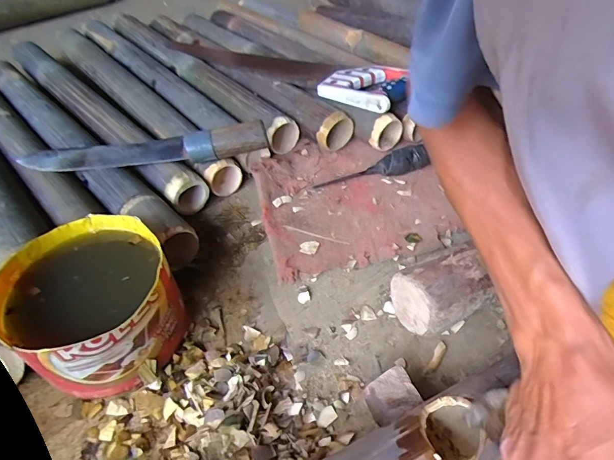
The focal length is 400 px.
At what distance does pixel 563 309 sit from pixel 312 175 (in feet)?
1.374

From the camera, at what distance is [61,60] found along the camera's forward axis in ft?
2.913

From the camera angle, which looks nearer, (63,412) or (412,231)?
(63,412)

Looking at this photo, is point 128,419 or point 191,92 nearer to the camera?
point 128,419

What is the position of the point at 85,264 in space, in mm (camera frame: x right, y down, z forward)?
(-220, 35, 401)

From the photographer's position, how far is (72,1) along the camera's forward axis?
131.9cm

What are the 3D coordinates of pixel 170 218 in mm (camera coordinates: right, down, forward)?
(-160, -13, 473)

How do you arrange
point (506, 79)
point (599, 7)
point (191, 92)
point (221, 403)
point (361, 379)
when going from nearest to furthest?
point (599, 7) → point (506, 79) → point (221, 403) → point (361, 379) → point (191, 92)

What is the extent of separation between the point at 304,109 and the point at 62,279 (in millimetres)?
416

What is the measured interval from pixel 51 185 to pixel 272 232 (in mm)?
286

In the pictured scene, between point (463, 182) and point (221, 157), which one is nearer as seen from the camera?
point (463, 182)

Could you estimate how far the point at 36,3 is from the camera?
4.054 ft

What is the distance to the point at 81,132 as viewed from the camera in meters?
0.618

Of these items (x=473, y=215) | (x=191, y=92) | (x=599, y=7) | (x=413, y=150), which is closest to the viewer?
(x=599, y=7)

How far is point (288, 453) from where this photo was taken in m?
0.342

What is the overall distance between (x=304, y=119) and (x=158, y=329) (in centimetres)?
39.3

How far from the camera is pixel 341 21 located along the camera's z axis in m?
0.833

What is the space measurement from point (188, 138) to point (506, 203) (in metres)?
0.405

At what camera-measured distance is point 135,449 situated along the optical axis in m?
0.351

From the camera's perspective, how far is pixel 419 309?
403 mm

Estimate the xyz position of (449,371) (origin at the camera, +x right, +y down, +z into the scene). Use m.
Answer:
(0.145, 0.143, 0.406)

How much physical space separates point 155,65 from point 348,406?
69.7 centimetres

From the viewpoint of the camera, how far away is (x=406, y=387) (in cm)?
35.3
